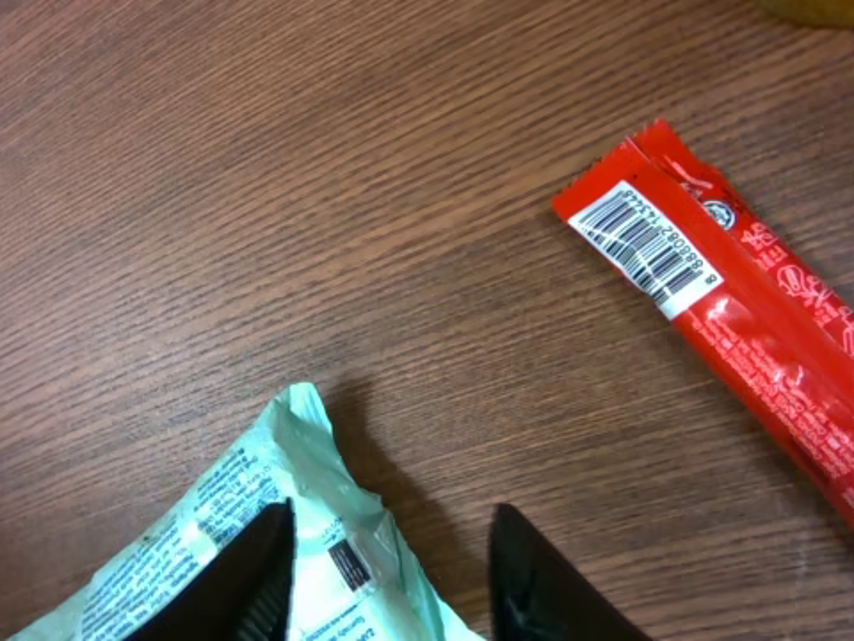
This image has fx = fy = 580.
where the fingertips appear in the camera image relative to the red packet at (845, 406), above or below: below
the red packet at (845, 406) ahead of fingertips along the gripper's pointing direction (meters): 0.024
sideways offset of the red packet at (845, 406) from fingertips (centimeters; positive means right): 8.9
